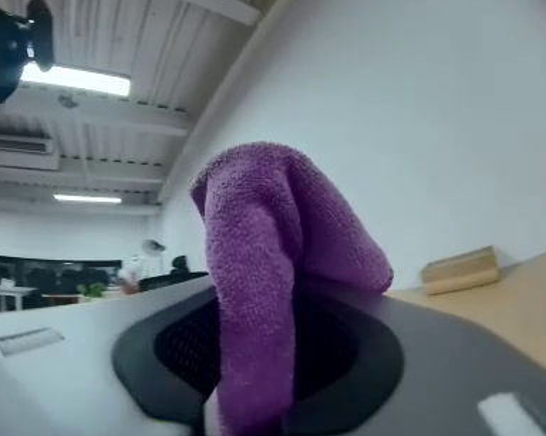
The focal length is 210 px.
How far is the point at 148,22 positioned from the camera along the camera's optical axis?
107.5 cm

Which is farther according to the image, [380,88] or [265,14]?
[265,14]

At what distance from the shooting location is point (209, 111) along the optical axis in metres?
1.844

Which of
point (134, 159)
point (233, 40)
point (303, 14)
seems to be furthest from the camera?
point (134, 159)

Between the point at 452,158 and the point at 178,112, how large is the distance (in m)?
2.587

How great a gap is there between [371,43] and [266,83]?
2.524ft

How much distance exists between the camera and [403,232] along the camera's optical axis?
748 mm

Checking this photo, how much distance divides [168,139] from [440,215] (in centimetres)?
313.4

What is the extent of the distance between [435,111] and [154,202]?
444.0cm

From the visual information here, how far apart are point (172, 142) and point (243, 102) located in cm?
182.6

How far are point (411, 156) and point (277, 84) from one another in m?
0.931

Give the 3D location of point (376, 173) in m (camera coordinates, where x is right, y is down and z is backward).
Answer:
(0.413, -0.163, -0.804)

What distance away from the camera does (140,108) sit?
1.934m

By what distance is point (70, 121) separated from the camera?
5.988 ft

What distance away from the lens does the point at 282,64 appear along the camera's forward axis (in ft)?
3.678

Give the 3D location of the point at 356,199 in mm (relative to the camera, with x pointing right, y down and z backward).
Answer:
(354, -70, -890)

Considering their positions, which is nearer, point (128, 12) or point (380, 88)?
point (380, 88)

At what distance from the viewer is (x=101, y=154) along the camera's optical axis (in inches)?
104.38

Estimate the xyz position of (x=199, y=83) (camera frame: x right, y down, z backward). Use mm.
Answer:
(-769, -1377, -1866)

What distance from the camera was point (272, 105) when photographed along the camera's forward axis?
4.075 ft

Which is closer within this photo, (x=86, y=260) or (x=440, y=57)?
(x=440, y=57)

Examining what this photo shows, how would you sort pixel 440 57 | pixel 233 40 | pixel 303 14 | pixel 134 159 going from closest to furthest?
pixel 440 57, pixel 303 14, pixel 233 40, pixel 134 159

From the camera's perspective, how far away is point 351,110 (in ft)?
2.749
